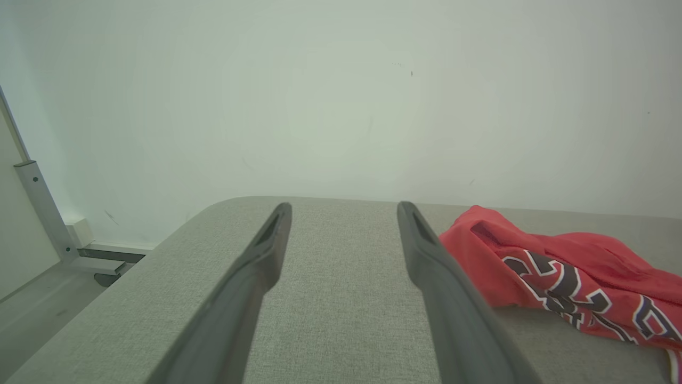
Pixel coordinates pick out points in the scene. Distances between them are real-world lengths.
How far off is the point at (473, 91) from the point at (475, 196)? Roughly is fine. Spell it out.
twenty-six centimetres
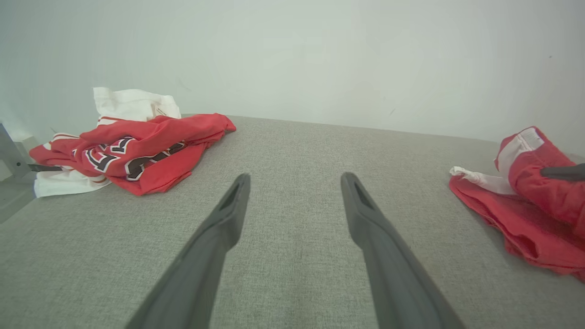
How far off is the point at (463, 80) from the point at (474, 289)? Roughly is fine. Spell it out.
sixty centimetres
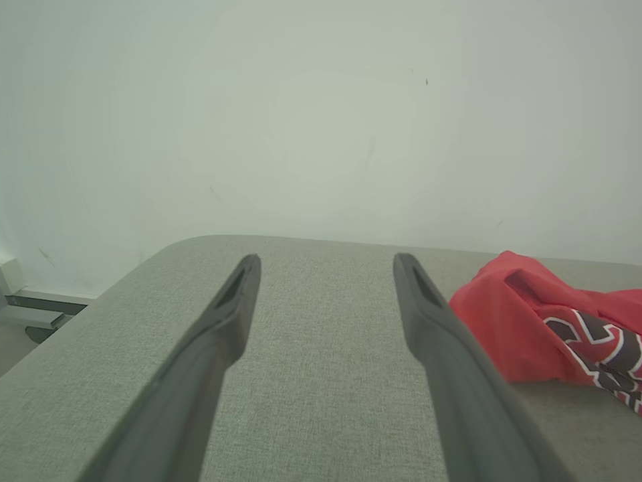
How far off is the point at (538, 55) from the point at (598, 115)? Roughly is fine. Spell it out.
fifteen centimetres
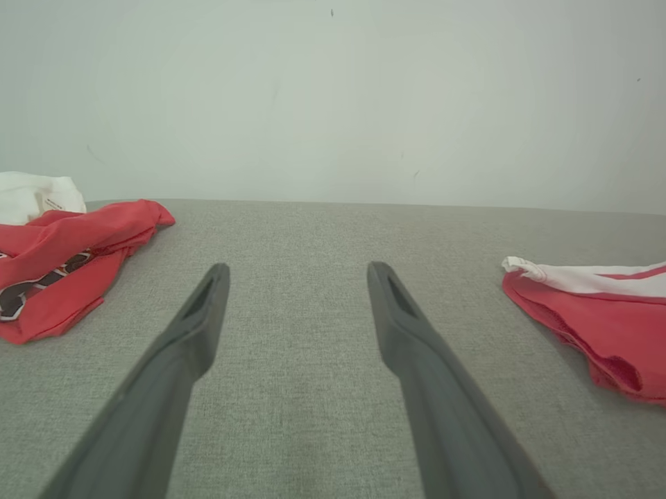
How far off is the point at (270, 301) from the point at (359, 172)? Roughly is fine. Spell it out.
forty-three centimetres
